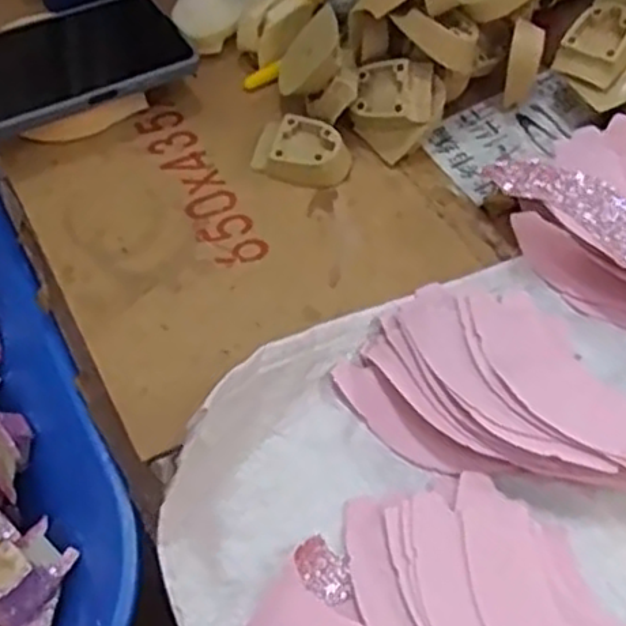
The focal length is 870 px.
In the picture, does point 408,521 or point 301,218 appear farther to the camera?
point 301,218

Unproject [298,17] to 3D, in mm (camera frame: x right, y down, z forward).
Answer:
(-9, -196, 567)

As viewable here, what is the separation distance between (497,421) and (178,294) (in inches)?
7.02

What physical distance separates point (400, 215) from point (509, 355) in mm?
125

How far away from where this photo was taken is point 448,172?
0.537m

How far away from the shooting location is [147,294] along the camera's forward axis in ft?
1.544

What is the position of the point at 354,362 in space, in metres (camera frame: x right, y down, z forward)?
(0.021, 0.025, 0.455)

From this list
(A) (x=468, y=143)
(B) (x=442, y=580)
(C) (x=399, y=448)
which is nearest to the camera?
(B) (x=442, y=580)

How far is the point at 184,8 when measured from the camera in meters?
0.576

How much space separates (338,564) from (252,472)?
56 millimetres

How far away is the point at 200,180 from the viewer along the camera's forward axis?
1.700 ft

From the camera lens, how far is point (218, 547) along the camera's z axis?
396mm

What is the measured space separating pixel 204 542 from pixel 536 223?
242mm

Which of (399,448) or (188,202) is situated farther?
(188,202)

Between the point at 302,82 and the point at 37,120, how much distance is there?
160 mm

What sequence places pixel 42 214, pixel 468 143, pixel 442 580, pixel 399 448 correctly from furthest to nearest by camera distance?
pixel 468 143 > pixel 42 214 > pixel 399 448 > pixel 442 580

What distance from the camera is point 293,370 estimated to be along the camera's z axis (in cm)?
42.9

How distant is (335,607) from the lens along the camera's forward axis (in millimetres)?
389

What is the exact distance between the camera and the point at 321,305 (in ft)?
1.567

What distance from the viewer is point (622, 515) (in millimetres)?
437

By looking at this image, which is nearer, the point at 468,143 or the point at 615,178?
the point at 615,178

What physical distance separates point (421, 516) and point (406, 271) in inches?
5.81

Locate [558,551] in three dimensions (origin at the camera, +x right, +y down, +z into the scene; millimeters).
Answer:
(111, 108, 413)
